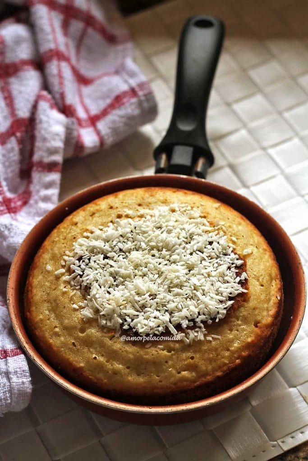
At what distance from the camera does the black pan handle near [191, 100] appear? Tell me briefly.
Somewhere near 26.9 inches.
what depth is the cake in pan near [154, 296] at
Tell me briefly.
Somewhere near 22.3 inches.
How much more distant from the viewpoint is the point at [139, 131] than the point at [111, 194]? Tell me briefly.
5.1 inches.
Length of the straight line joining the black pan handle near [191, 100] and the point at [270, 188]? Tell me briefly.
4.1 inches or so.
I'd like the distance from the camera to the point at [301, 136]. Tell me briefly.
About 29.8 inches.
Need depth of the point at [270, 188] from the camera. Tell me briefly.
Around 28.4 inches.
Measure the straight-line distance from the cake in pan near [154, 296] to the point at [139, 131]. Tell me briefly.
Around 9.6 inches.
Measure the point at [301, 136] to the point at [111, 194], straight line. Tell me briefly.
Roughly 8.1 inches.
